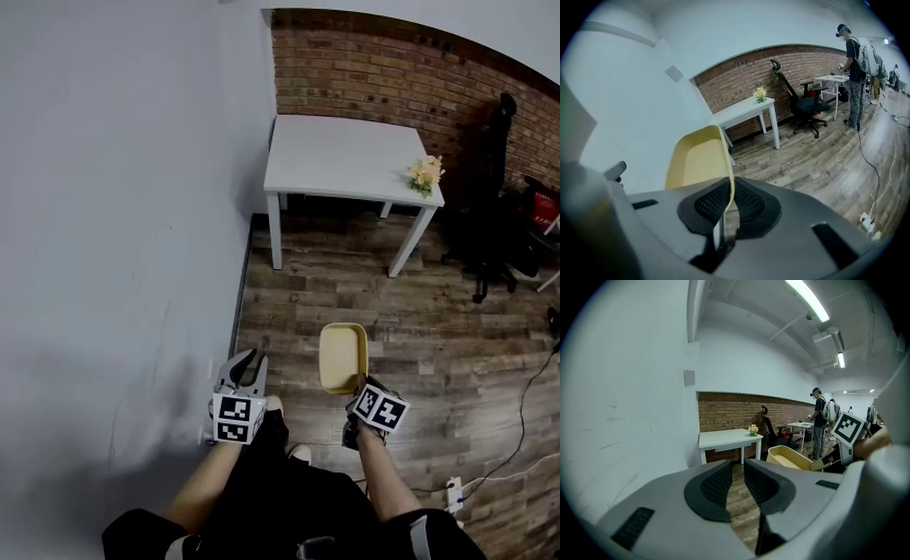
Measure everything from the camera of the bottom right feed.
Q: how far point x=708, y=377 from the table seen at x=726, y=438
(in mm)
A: 1002
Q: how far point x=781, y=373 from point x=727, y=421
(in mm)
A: 1853
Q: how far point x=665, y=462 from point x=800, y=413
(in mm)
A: 3447
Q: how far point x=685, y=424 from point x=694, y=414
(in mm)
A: 197
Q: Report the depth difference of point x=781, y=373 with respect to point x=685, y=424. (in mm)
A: 767
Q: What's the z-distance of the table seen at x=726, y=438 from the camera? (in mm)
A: 1028
